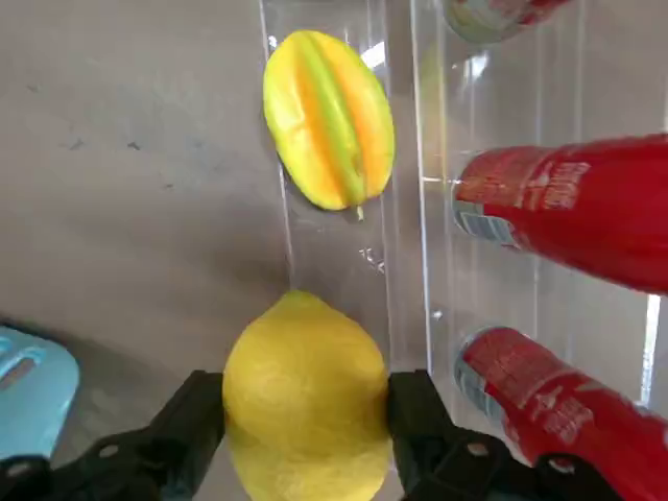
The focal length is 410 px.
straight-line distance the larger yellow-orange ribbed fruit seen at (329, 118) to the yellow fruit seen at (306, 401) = 15 cm
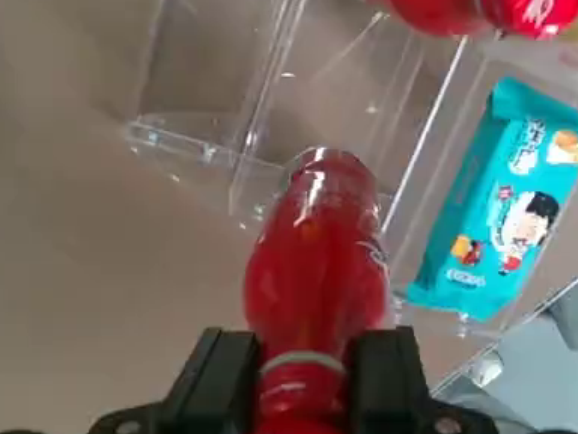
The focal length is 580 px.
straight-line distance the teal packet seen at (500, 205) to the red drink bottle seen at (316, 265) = 14 cm
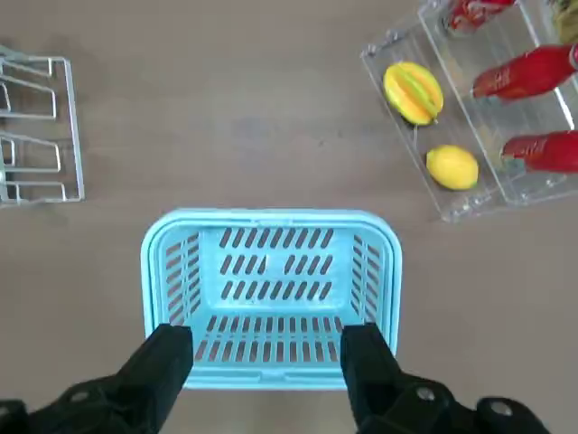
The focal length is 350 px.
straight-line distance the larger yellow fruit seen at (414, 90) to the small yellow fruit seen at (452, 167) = 13 cm
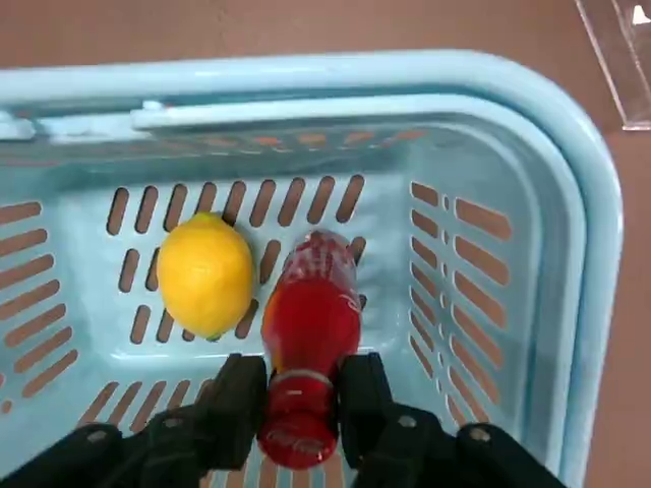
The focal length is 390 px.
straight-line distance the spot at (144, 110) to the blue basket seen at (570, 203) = 13 cm
